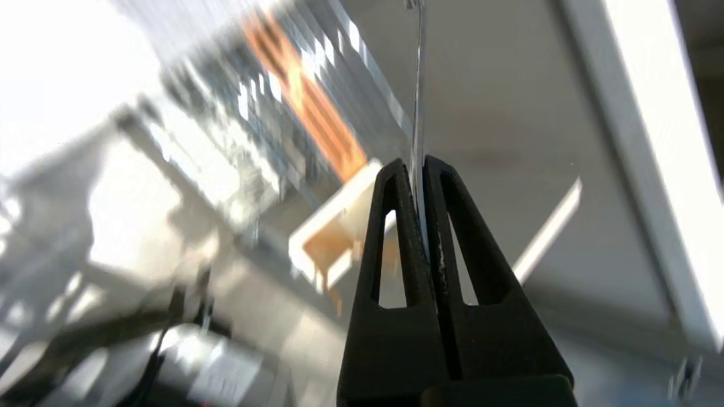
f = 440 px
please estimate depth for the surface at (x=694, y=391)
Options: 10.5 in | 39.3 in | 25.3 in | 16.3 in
25.3 in
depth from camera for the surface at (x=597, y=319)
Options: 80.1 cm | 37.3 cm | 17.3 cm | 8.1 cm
80.1 cm
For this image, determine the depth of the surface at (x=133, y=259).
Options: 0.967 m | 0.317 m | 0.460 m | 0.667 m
0.967 m
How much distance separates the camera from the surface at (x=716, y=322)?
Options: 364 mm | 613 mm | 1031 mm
613 mm
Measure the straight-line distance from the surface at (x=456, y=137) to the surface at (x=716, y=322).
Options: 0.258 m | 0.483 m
0.483 m
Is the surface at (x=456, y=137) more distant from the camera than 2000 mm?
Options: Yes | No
No
